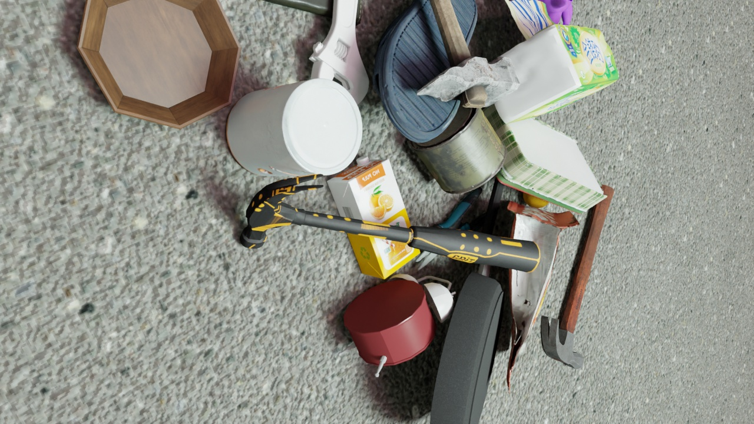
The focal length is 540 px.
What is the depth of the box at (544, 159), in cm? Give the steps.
Edge pixels: (483, 110), (605, 197)
Real size ≈ 20.3 cm
Size in pixels = √((605 - 483)² + (197 - 110)²) = 150 px
Distance from the camera = focal length × real size / size in pixels = 540 × 20.3 / 150 = 73.1 cm
